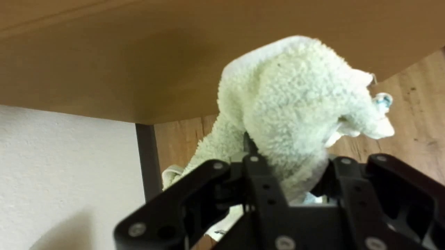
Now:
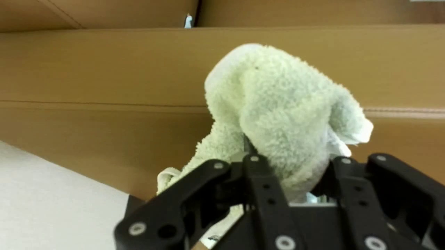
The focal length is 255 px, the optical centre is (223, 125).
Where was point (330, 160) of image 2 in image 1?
on the gripper
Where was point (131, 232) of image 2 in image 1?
on the gripper
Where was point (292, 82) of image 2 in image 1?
moved
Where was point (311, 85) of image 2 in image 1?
moved
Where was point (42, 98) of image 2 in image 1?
out of view
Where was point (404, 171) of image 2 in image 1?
on the gripper
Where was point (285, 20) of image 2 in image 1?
out of view
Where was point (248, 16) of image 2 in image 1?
out of view
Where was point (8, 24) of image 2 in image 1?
out of view
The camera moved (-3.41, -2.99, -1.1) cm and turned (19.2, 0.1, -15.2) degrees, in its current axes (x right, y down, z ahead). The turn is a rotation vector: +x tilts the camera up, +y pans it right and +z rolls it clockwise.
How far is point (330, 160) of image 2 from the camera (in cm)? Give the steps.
Match in image 1: it moves with the camera, so can't triangulate
Estimated depth ≈ 13.2 cm
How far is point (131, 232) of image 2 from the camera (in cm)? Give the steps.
Match in image 1: it moves with the camera, so can't triangulate
Estimated depth ≈ 8.2 cm
